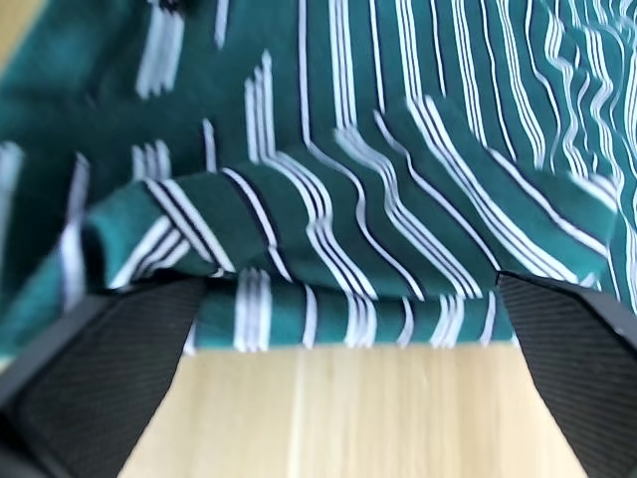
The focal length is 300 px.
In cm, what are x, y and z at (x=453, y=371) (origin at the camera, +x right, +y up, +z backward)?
(5.7, -5.2, -13.7)

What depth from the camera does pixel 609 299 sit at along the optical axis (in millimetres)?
64

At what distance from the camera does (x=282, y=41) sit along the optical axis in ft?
0.46

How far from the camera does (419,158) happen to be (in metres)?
0.14

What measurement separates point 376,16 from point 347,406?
0.19 meters

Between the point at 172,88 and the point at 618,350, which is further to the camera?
the point at 172,88

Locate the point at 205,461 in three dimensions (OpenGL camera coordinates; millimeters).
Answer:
(-41, -69, -101)

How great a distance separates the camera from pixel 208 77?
0.411 ft

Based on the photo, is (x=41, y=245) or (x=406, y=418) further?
(x=406, y=418)

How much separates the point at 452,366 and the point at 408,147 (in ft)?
0.34

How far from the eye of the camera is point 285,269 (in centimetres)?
11.1

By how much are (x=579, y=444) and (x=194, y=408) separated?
107mm

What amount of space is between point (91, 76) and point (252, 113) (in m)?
0.06

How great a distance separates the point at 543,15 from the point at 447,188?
0.562 feet

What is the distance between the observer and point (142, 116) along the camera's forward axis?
11.4 cm

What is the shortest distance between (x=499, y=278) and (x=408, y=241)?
0.135ft

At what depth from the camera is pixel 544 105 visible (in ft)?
0.60

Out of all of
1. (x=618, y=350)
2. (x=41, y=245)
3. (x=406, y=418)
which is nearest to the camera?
(x=618, y=350)

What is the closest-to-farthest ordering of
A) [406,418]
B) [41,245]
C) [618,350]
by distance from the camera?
1. [618,350]
2. [41,245]
3. [406,418]

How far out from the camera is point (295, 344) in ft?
0.36

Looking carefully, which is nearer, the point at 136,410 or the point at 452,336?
the point at 136,410

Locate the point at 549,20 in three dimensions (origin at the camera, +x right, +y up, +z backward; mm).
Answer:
(153, 162, -203)

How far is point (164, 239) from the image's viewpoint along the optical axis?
0.09 m
